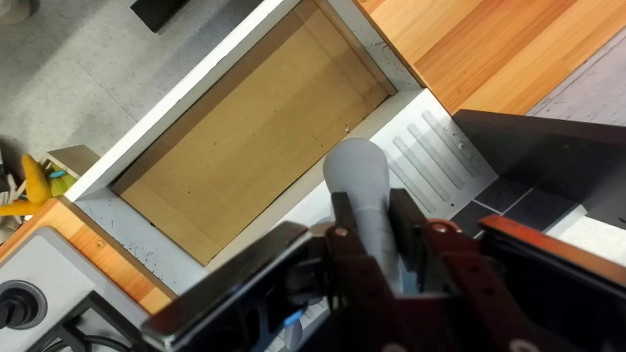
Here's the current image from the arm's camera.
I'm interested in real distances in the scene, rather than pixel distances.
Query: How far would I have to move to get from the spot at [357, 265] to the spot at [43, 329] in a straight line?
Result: Approx. 38.2 centimetres
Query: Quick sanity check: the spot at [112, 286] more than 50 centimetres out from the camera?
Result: No
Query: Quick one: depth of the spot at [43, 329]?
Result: Approx. 34.2 centimetres
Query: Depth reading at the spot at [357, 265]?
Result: Approx. 9.9 centimetres
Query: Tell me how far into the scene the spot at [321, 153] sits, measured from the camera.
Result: Approx. 44.6 centimetres
